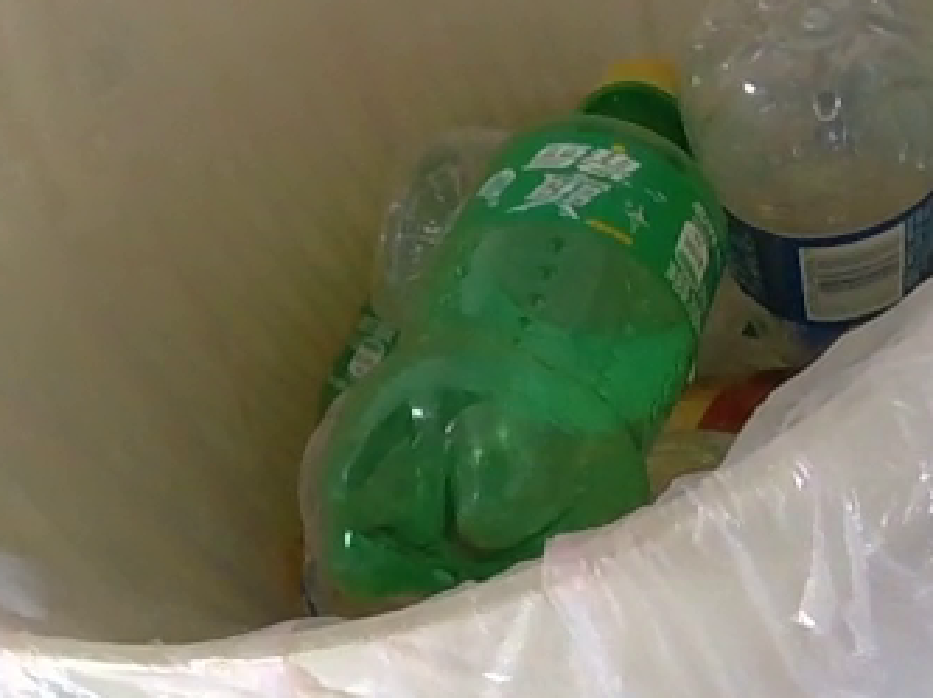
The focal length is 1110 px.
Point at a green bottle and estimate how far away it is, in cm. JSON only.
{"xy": [497, 435], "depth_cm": 19.1}
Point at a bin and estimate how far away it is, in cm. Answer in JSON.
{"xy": [18, 245], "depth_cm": 29.0}
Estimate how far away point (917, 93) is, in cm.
23.2
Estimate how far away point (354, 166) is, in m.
0.38
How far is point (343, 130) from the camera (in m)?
0.36
